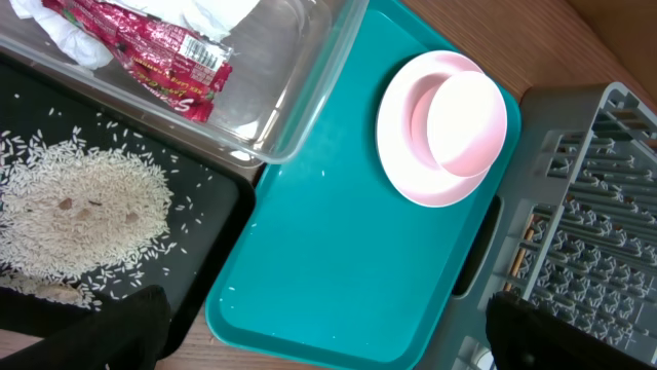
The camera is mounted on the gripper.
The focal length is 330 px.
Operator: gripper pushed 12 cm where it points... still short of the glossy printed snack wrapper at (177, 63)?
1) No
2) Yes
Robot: 2
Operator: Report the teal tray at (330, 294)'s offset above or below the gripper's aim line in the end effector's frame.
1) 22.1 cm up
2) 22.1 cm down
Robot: 2
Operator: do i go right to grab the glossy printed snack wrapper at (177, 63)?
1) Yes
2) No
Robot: 2
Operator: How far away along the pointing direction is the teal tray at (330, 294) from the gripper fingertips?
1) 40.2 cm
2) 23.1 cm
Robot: 2
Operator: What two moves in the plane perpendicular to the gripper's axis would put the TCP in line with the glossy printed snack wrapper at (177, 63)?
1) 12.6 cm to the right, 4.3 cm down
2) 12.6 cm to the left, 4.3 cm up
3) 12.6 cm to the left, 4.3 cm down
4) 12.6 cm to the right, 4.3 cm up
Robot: 2
